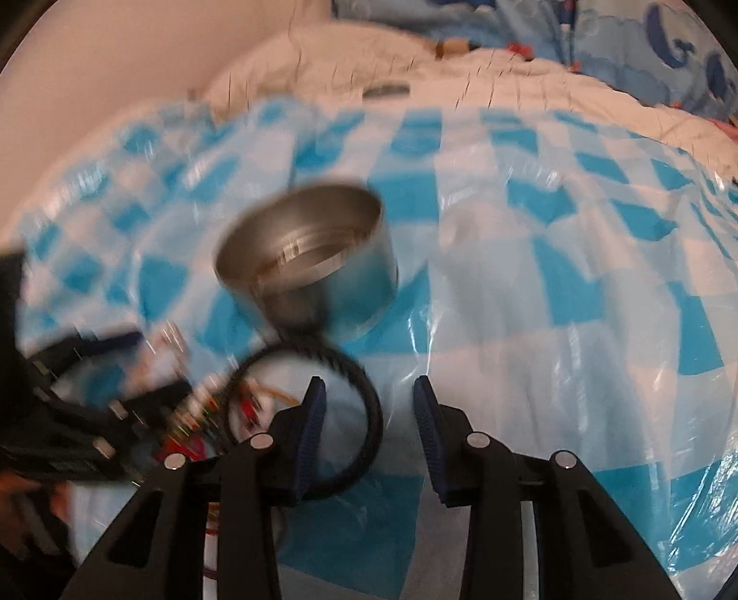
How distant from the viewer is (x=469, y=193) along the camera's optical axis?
201 mm

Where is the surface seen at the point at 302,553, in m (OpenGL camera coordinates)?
(-0.026, -0.097, -0.080)

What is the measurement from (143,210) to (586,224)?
0.495 meters

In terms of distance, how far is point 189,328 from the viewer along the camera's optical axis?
18.2 cm

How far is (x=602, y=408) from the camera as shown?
72 millimetres

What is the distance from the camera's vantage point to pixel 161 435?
12.1cm

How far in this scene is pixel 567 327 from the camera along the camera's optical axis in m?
0.094

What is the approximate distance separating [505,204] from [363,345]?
0.450 feet

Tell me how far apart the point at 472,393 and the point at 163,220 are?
27.7 centimetres

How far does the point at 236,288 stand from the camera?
12.7cm

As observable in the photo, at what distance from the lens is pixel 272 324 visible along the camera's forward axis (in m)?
0.145

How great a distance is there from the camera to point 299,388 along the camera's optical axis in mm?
140

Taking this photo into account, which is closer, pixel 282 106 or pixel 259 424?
pixel 259 424

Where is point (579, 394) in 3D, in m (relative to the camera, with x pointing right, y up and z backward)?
(0.075, -0.032, -0.081)

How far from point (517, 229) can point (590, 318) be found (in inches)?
2.60

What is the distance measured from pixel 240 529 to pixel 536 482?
0.246 ft

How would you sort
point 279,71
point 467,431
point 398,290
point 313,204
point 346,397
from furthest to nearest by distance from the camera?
point 279,71, point 313,204, point 398,290, point 346,397, point 467,431

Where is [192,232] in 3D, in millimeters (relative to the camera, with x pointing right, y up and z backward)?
(-151, 60, -215)

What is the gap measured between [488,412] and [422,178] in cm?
18.1

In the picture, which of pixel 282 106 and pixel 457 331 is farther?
pixel 282 106

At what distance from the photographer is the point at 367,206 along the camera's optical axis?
0.560 feet

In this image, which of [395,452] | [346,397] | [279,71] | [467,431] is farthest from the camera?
[279,71]

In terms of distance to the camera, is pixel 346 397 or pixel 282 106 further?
pixel 282 106
